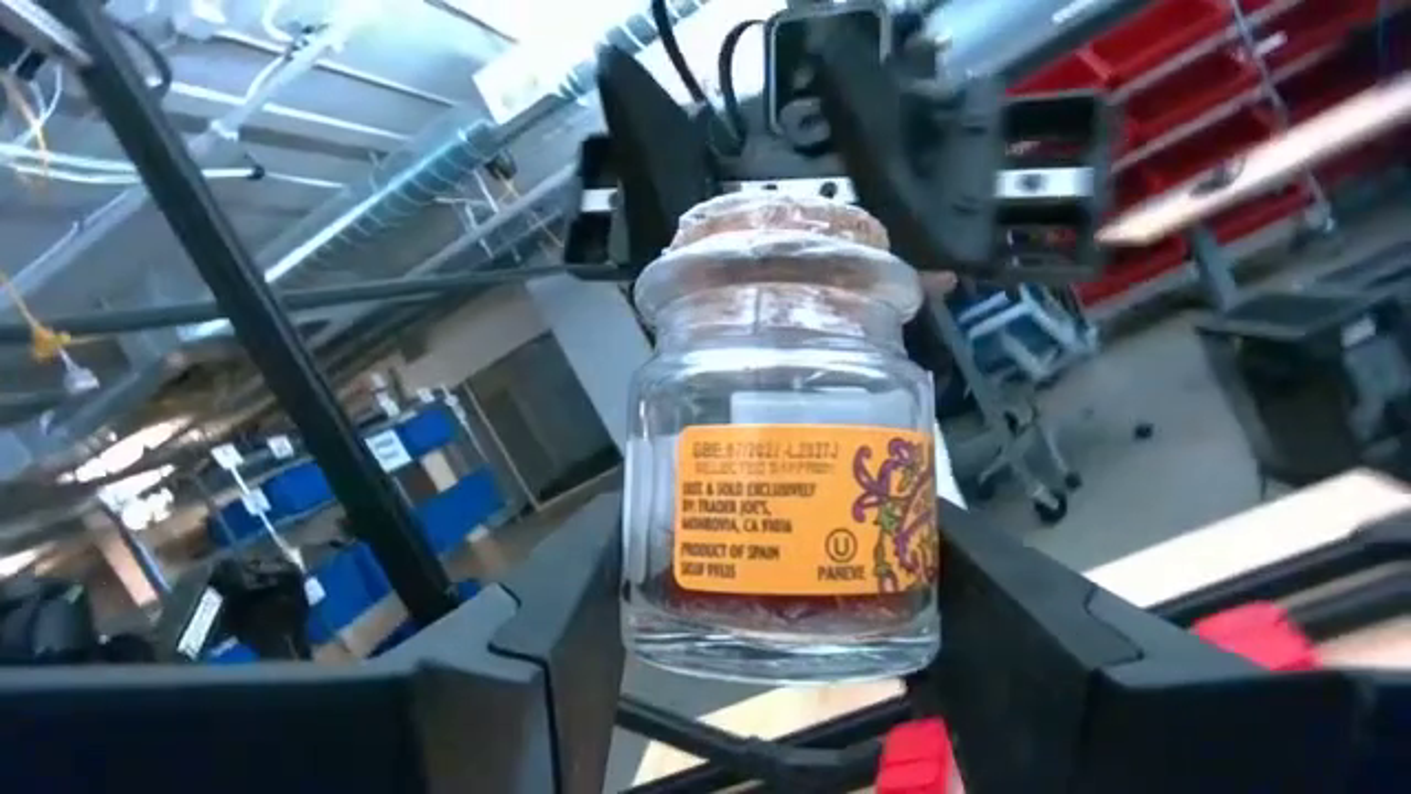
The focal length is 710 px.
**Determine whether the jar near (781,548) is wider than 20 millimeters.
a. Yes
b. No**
a

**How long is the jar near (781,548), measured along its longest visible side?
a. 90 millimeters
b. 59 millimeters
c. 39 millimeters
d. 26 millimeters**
b

